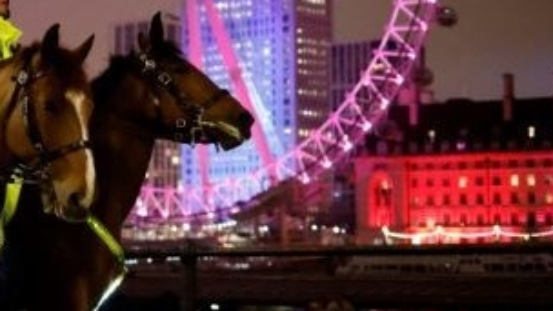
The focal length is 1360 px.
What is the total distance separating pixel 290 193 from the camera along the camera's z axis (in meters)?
80.5

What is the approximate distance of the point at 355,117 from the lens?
144ft

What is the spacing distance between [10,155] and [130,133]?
1.37 m

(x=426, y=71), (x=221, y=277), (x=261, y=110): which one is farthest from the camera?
(x=261, y=110)

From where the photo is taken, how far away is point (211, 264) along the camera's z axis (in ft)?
235

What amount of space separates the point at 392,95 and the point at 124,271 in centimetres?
3445

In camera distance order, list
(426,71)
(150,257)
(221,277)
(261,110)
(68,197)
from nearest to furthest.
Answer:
(68,197) → (150,257) → (426,71) → (221,277) → (261,110)

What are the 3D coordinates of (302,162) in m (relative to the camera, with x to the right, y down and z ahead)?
(0.90, 0.25, 47.45)

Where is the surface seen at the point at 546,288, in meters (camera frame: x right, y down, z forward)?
(8.75, 4.31, 45.76)

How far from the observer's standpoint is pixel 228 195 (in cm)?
5308

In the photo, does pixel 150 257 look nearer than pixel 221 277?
Yes

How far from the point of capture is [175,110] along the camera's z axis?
733 centimetres

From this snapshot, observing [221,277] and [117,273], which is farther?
[221,277]

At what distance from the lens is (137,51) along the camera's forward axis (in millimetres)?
7510

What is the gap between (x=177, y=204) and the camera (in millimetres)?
53324

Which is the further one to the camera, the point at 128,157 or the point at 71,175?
the point at 128,157

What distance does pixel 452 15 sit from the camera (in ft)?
127

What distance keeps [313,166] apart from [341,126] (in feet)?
10.2

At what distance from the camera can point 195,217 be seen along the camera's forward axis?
5411 centimetres

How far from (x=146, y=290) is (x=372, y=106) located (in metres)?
9.12

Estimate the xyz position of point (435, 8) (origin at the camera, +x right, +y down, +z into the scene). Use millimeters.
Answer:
(4428, -4127, 38532)

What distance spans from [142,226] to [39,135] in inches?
2416

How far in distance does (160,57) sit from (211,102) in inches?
15.2
